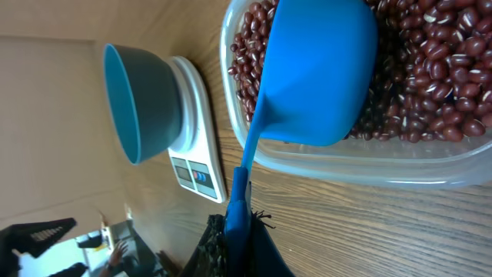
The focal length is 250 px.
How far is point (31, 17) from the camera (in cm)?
71.6
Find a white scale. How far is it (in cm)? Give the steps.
Location: (192, 150)
Endpoints: (175, 56), (201, 194)
Size in the image = √((201 - 175)² + (194 - 56)²) = 140 px
Physical size ≈ 21.5 cm
Distance = focal length × physical size / size in the image = 250 × 21.5 / 140 = 38.4 cm
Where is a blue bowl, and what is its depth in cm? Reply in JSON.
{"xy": [142, 91], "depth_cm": 28.1}
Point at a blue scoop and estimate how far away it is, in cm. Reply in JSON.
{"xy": [320, 58], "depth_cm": 11.3}
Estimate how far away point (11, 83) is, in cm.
84.0
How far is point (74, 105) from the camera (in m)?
0.978
